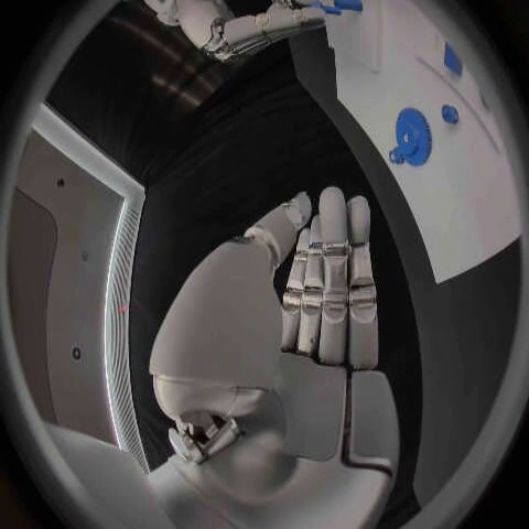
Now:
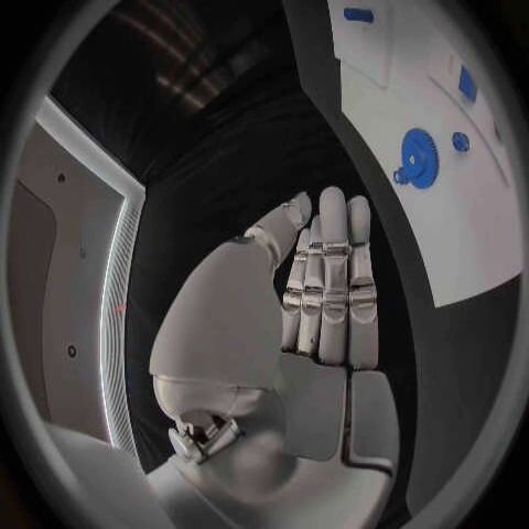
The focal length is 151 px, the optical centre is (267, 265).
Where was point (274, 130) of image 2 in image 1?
[272, 123]
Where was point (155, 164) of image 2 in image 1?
[154, 164]
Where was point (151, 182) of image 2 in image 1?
[150, 181]
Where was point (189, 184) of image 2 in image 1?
[188, 181]
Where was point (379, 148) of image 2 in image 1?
[375, 131]
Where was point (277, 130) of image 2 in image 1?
[274, 123]
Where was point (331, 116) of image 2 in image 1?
[327, 104]
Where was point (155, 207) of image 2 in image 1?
[156, 206]
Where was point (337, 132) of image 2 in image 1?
[334, 120]
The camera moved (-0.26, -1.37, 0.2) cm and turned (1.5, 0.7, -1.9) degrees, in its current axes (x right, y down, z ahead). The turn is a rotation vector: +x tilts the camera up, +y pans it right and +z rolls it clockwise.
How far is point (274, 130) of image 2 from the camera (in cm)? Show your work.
In image 1: (272, 123)
Lens distortion: too large to triangulate
Estimated depth: about 82.6 cm
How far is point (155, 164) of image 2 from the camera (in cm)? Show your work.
In image 1: (154, 164)
Lens distortion: too large to triangulate
Estimated depth: about 122.7 cm
